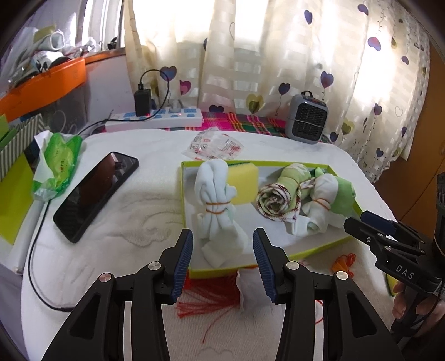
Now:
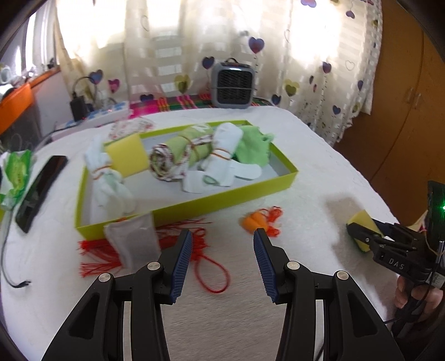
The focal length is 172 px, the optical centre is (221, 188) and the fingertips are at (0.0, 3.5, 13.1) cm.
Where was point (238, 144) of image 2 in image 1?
[335, 196]
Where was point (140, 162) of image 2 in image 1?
[248, 196]
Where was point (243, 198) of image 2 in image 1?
[335, 245]
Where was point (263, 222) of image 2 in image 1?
[346, 267]
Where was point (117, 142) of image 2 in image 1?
[234, 171]
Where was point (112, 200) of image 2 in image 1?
[232, 239]
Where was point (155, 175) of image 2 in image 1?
[261, 211]
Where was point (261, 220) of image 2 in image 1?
[344, 264]
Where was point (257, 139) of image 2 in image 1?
[348, 193]
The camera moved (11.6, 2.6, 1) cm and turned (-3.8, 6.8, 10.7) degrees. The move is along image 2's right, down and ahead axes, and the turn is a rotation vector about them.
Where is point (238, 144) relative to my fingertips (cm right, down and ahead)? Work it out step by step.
In image 1: (335, 196)
Lens distortion: too large to triangulate
Depth by eye ≈ 23.7 cm
Right of the camera ≈ 2.3 cm
Down from the camera ≈ -6.3 cm
From the fingertips = (right, down, depth) − fingertips = (2.3, -6.3, 23.7) − (0.0, 3.5, 13.1) = (2.3, -9.8, 10.6) cm
If I closed now, would that point be between the fingertips? no
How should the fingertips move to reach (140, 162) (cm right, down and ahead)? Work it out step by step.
In image 1: (248, 196)
Lens distortion: too large to triangulate
Depth by eye ≈ 20.8 cm
Right of the camera ≈ -10.8 cm
Down from the camera ≈ -3.4 cm
From the fingertips = (right, down, depth) − fingertips = (-10.8, -3.4, 20.8) − (0.0, 3.5, 13.1) = (-10.8, -6.9, 7.7) cm
If I closed now, would that point be between the fingertips? no
